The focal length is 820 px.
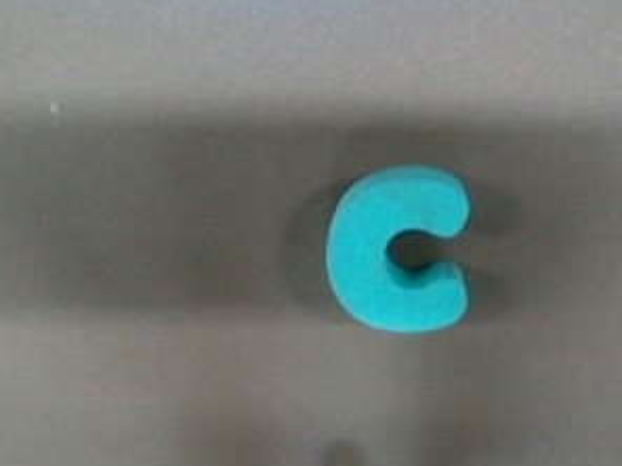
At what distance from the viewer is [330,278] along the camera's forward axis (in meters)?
0.122

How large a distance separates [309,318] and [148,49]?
46 millimetres

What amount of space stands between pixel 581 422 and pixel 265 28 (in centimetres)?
8.2

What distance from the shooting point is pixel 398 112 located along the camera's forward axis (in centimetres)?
12.2

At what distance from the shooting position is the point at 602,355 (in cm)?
13.2

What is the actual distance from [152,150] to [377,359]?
0.157ft

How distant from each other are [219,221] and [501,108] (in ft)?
0.150

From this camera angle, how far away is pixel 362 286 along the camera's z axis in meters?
0.122

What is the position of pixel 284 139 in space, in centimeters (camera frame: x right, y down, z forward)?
(-0.4, -1.3, 12.4)

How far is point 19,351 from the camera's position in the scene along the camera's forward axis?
0.135 m

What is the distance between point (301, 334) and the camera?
0.132 metres

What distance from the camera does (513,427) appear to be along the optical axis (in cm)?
13.6

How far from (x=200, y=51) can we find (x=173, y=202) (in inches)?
0.89

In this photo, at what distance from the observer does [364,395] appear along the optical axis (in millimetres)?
135

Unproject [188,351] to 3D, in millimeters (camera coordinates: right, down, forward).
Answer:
(-20, 20, 134)

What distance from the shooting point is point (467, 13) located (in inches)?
4.65

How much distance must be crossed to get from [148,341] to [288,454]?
0.101 ft

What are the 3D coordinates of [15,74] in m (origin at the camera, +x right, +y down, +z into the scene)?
(-0.041, -0.022, 0.123)
